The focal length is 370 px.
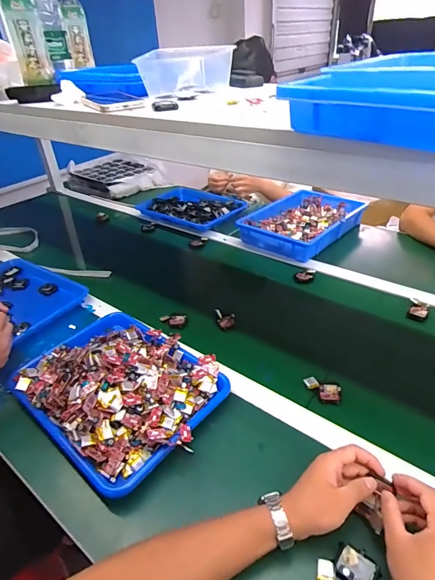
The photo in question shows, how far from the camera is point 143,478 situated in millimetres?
488

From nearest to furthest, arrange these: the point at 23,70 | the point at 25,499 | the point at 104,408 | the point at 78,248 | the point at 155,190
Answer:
the point at 104,408 → the point at 23,70 → the point at 25,499 → the point at 155,190 → the point at 78,248

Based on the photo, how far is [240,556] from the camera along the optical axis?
396 millimetres

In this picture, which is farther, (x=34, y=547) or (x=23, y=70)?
(x=34, y=547)

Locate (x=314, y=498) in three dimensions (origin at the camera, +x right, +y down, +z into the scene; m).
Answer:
(0.110, 0.237, 0.418)

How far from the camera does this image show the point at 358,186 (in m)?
0.763

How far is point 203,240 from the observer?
106.1 centimetres

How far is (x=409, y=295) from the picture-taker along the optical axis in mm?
789

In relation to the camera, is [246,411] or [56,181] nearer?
[246,411]

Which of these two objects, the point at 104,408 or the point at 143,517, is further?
the point at 104,408

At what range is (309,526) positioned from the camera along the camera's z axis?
0.407 metres

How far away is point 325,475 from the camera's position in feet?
1.404

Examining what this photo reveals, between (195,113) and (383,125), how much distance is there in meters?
0.342

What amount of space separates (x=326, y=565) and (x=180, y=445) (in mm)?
219

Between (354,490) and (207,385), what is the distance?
0.259 metres

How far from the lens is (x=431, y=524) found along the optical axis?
0.361 meters

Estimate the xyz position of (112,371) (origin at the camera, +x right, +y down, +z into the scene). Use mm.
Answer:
(-166, 130, 582)

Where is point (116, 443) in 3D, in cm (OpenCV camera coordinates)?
(-14.3, 21.9, 52.3)

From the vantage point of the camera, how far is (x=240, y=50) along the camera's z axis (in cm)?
108.7

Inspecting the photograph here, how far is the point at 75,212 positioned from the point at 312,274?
3.707ft

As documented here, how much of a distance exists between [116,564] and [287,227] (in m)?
0.875

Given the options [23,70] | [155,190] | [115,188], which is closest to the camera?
[23,70]

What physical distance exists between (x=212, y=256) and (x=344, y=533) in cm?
77.3
